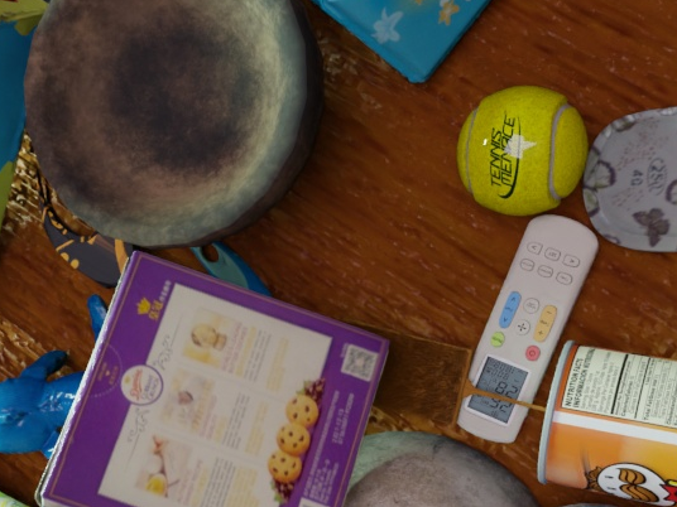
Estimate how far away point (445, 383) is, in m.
0.63
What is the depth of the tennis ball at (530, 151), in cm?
59.7
